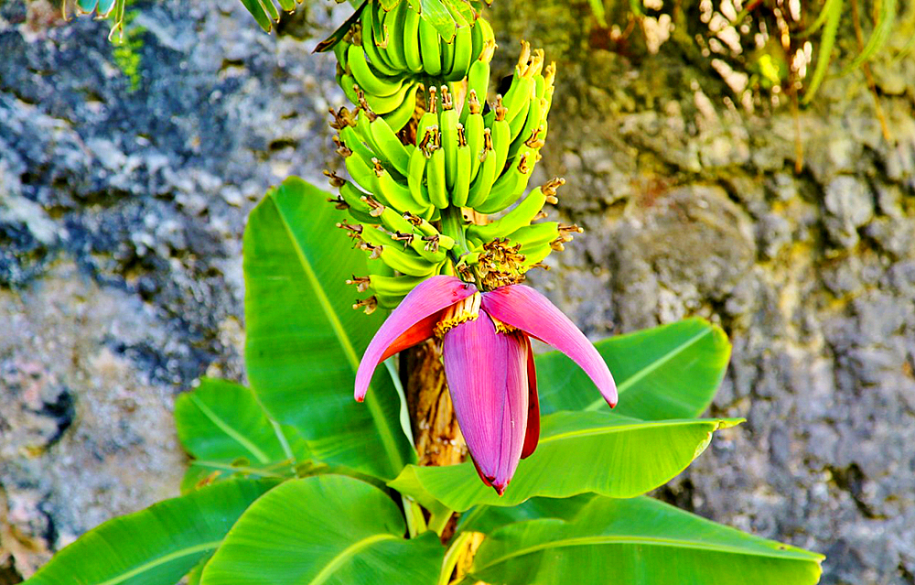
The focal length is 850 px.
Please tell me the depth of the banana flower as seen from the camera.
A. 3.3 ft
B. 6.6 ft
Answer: A.
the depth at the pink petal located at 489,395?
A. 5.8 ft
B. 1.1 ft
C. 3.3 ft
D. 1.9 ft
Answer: C.
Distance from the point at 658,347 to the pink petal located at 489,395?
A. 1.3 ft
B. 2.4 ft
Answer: B.
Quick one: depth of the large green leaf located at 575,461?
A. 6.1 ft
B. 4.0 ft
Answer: B.
